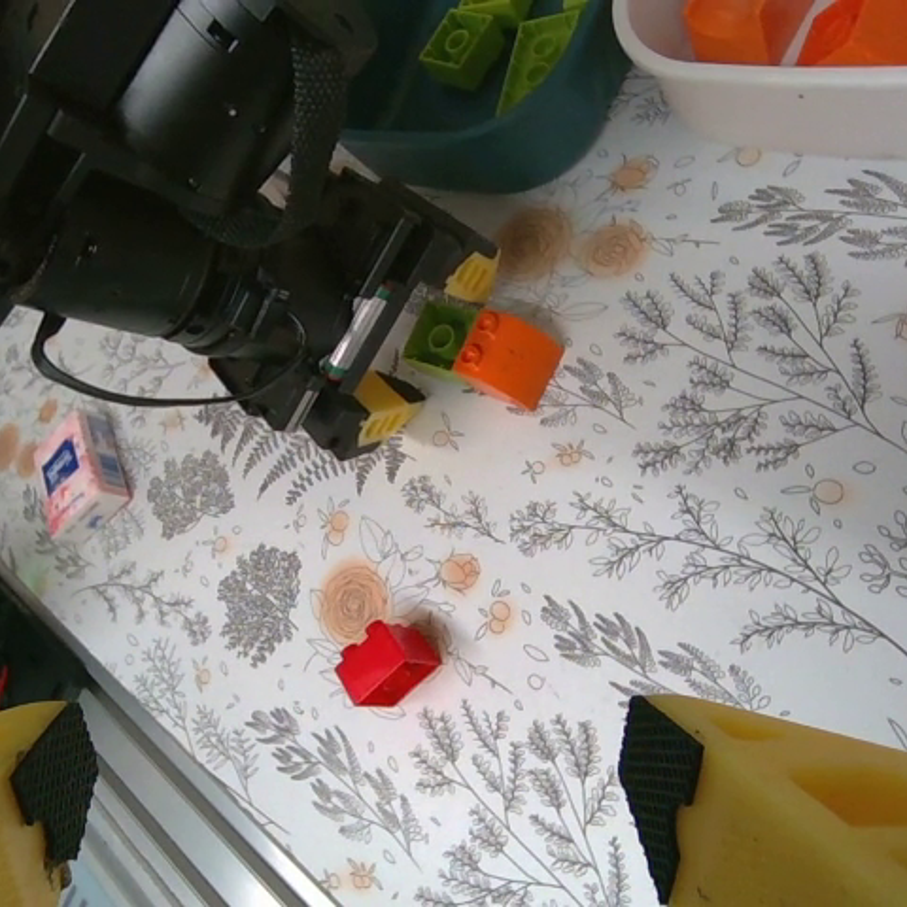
Which way in the image should the red lego at pixel x=378, y=669 be dragged so it ends up nearer the orange oblong plastic brick at pixel x=752, y=33, left or right?
Answer:
right
If the arm must approach the orange oblong plastic brick at pixel x=752, y=33 from the side without crossing over the red lego at pixel x=378, y=669 in the image, should it come from the left or right?
Answer:
right
From which side should air be blown at the white rounded-rectangular plastic tub at pixel x=870, y=112 to move it toward the photo's middle, left or right?
Answer:
right
Would the part of the white rounded-rectangular plastic tub at pixel x=870, y=112 survive a crop that discards the right half of the image?
Answer:
no
